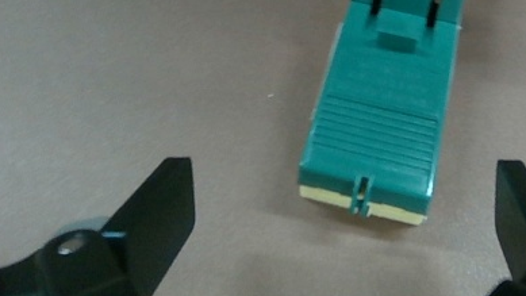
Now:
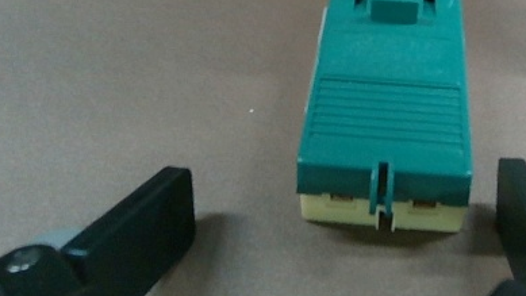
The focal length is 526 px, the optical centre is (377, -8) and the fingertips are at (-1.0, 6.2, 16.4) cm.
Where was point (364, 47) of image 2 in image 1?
[366, 71]
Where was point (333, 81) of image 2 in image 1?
[336, 99]
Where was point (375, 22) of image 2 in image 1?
[379, 47]
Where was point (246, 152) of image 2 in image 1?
[263, 132]
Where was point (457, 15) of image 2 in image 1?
[450, 49]
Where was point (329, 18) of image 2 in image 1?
[342, 36]
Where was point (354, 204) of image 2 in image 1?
[341, 196]
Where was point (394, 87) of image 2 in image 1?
[384, 111]
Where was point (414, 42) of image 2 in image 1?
[408, 72]
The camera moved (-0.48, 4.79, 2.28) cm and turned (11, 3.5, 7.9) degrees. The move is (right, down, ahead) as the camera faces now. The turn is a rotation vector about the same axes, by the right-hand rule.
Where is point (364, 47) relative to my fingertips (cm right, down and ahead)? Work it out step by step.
In image 1: (366, 71)
Lens distortion: small
Without the rotation = (366, 71) rotated by (-11, -3.5, -7.9) degrees = (351, 182)
Disparity in y = 182 - 47 = 135 px
Pixels from centre = 182 - (-8) = 190 px
Depth = (focal length * move down - pixels from centre * move ahead) / disparity = (526 * 4.79 - 190 * 2.28) / 135 = (2519.54 - 433.2) / 135 = 2086.34 / 135 = 15.5 cm
Right of the camera = (x - centre x) * depth / focal length = (364 - 377) * 15.5 / 526 = -0.4 cm
Down from the camera = (y - centre y) * depth / focal length = (47 - (-8)) * 15.5 / 526 = 1.6 cm
From the fingertips = (right, down, depth) - fingertips = (-0.4, 1.6, 15.5) - (-1.0, 6.2, 16.4) = (0.6, -4.6, -0.9) cm
Between the fingers? no
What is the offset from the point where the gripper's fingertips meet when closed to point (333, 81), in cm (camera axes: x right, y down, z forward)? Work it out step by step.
In image 1: (336, 99)
Lens distortion: small
Without the rotation = (336, 99) rotated by (-11, -3.5, -7.9) degrees = (323, 218)
Disparity in y = 218 - 81 = 137 px
Pixels from centre = 218 - (-8) = 226 px
Depth = (focal length * move down - pixels from centre * move ahead) / disparity = (526 * 4.79 - 226 * 2.28) / 137 = (2519.54 - 515.28) / 137 = 2004.26 / 137 = 14.6 cm
Right of the camera = (x - centre x) * depth / focal length = (333 - 377) * 14.6 / 526 = -1.2 cm
Down from the camera = (y - centre y) * depth / focal length = (81 - (-8)) * 14.6 / 526 = 2.5 cm
From the fingertips = (right, down, depth) - fingertips = (-1.2, 2.5, 14.6) - (-1.0, 6.2, 16.4) = (-0.2, -3.7, -1.8) cm
Between the fingers? no
